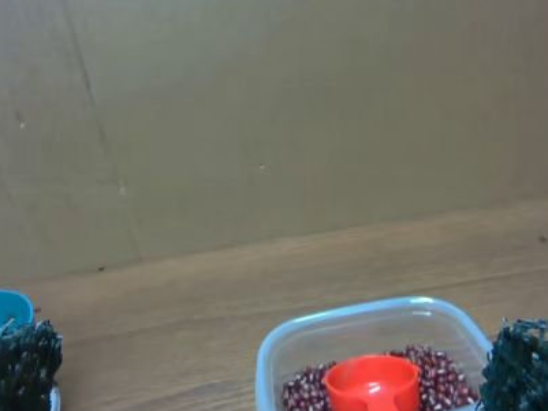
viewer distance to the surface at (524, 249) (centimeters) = 51
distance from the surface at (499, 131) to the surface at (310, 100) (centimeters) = 26
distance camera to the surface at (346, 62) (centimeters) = 54
